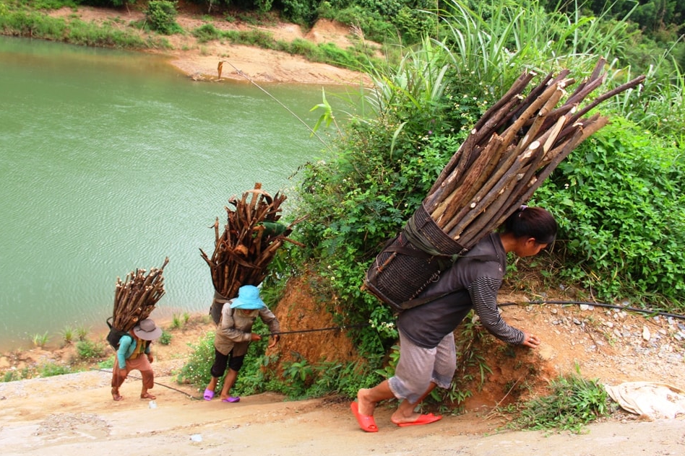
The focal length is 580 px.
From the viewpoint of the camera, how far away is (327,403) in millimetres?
3474

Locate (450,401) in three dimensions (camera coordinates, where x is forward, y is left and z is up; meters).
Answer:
(2.95, -0.55, -0.89)

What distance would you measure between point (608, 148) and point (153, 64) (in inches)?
750

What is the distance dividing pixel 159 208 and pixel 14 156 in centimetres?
327

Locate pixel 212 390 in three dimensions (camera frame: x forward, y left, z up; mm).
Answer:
(4275, 965, -1206)

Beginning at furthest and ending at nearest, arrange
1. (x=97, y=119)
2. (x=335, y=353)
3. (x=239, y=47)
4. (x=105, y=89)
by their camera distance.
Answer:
(x=239, y=47) > (x=105, y=89) > (x=97, y=119) > (x=335, y=353)

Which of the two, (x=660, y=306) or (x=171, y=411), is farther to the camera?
(x=171, y=411)

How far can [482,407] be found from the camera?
2.86 m

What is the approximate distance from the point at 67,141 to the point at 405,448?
11324mm

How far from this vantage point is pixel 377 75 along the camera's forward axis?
4.42m

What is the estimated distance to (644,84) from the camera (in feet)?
16.6

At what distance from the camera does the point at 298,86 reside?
21.7m

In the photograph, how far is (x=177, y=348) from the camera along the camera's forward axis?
6627mm

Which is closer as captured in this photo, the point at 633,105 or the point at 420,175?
the point at 420,175

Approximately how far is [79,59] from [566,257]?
757 inches

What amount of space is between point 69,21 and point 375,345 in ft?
73.9

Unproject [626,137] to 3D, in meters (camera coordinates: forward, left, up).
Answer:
(3.58, -1.78, 0.57)

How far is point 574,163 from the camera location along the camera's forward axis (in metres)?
3.43

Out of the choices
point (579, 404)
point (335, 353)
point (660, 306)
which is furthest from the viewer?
point (335, 353)

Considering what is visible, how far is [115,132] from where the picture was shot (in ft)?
41.9

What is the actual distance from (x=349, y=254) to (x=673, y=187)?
2.03 m

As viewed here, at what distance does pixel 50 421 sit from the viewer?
3.78m

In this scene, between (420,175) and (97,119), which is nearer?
(420,175)
